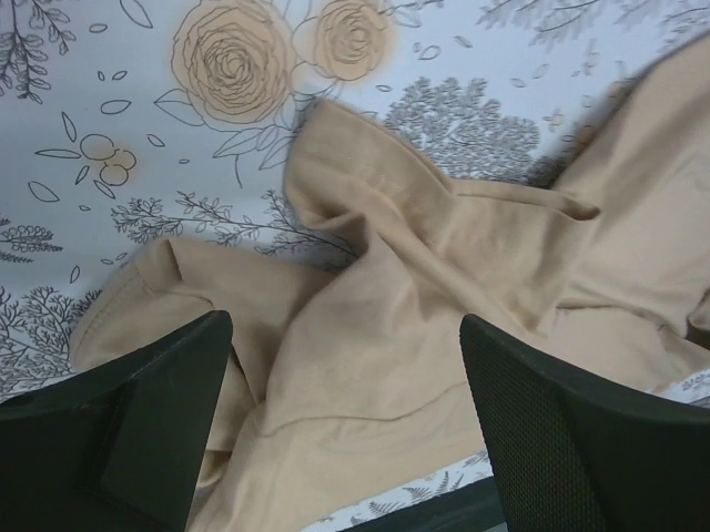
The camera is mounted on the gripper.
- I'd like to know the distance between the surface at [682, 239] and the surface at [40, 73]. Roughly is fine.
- 40 cm.
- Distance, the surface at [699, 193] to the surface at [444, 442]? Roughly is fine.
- 25 cm.
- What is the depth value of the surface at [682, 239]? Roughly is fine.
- 32 cm.
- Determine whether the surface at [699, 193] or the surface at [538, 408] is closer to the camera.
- The surface at [538, 408].
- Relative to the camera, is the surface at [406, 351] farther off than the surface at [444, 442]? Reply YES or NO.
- NO.
